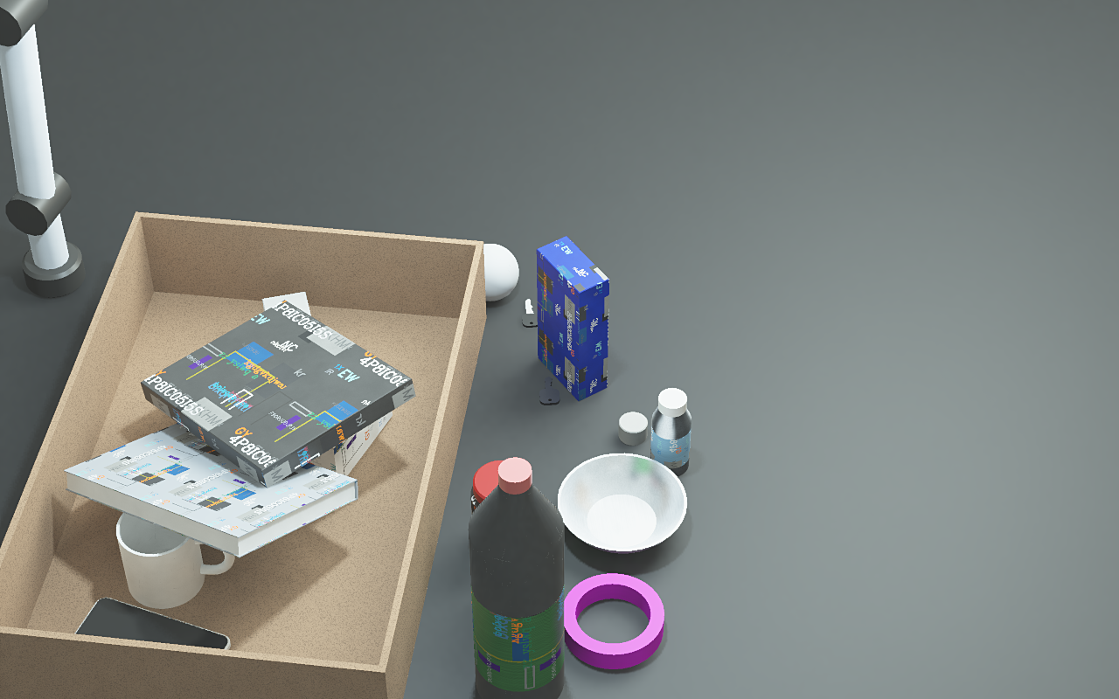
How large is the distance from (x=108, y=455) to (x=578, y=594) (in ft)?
1.67

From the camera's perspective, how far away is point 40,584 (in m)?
2.23

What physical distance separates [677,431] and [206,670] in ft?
1.85

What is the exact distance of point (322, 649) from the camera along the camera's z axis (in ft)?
7.16

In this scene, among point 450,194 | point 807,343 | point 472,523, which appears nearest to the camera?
point 472,523

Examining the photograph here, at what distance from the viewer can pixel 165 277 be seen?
253.5 cm

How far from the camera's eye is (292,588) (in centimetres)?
223.9

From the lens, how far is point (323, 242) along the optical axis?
8.080 ft

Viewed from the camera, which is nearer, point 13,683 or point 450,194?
point 13,683

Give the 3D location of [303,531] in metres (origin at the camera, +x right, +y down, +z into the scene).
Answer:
(-0.269, 0.192, 2.293)

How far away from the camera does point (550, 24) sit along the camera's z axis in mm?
2925

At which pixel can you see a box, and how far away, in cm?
[573,318], 235.1 cm

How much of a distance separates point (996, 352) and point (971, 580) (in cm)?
34.0

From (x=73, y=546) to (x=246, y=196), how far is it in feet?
1.89

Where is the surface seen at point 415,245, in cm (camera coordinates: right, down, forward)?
(-16.2, -11.7, 244.7)

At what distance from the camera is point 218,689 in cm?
207.3

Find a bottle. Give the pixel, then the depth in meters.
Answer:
[517,589], 1.990 meters

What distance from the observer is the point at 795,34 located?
290.9 centimetres

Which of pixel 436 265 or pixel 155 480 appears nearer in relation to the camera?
pixel 155 480
